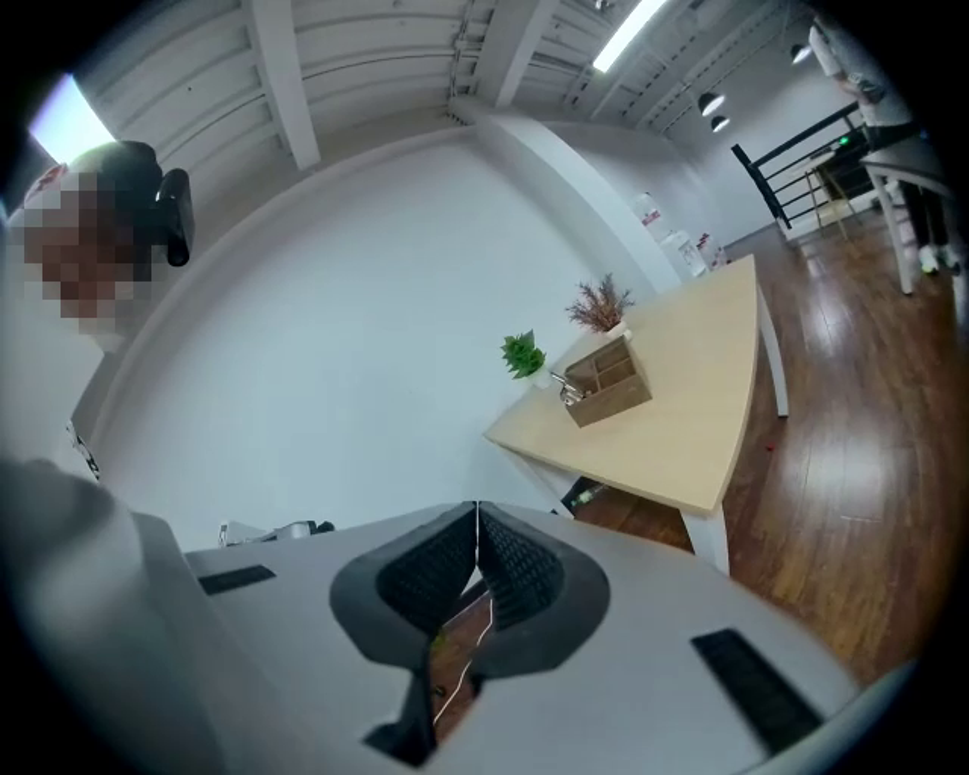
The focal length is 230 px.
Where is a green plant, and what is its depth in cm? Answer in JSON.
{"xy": [524, 354], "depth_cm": 98.5}
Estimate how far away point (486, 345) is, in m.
1.20
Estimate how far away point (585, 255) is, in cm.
146.8
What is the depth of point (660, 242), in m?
1.51
